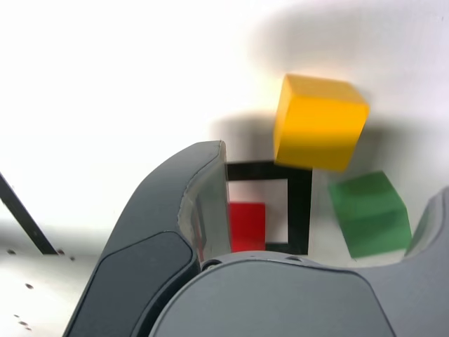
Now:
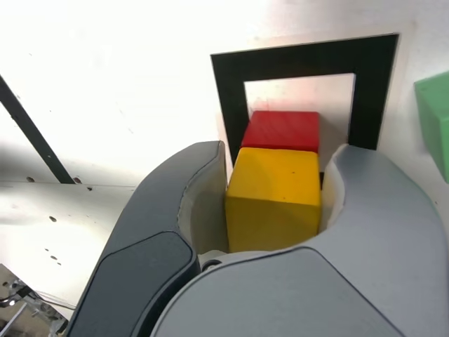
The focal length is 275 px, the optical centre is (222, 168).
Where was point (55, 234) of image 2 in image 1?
[28, 300]
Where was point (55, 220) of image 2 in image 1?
[32, 288]
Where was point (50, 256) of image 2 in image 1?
[20, 322]
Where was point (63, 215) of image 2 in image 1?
[41, 282]
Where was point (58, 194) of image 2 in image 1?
[39, 264]
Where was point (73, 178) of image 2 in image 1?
[56, 250]
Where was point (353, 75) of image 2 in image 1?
[287, 179]
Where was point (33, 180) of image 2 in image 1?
[14, 253]
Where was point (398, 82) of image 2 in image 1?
[316, 186]
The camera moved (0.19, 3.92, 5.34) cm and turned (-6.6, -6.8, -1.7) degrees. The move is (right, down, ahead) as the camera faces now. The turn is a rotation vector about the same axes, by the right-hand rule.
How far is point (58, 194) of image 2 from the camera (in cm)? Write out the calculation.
Match in image 1: (39, 264)
Lens distortion: small
Without the rotation = (39, 264) rotated by (6.6, 6.8, 1.7) degrees = (85, 220)
Parallax in x = 85 − 58 = 27 px
Pixels from centre = 85 − 222 = -137 px
Depth = (focal length × move right − pixels from centre × move ahead) ÷ parallax = (275 × 0.19 − (-137) × 5.34) ÷ 27 = (52.25 − (-731.58)) ÷ 27 = 783.83 ÷ 27 = 29.0 cm
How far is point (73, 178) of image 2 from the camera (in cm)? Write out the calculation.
Match in image 1: (56, 250)
Lens distortion: small
Without the rotation = (56, 250) rotated by (6.6, 6.8, 1.7) degrees = (100, 209)
Parallax in y = 209 − 178 = 31 px
Pixels from centre = 209 − 168 = 41 px
Depth = (focal length × move down − pixels from centre × move ahead) ÷ parallax = (275 × 3.92 − 41 × 5.34) ÷ 31 = (1078 − 218.94) ÷ 31 = 859.06 ÷ 31 = 27.7 cm
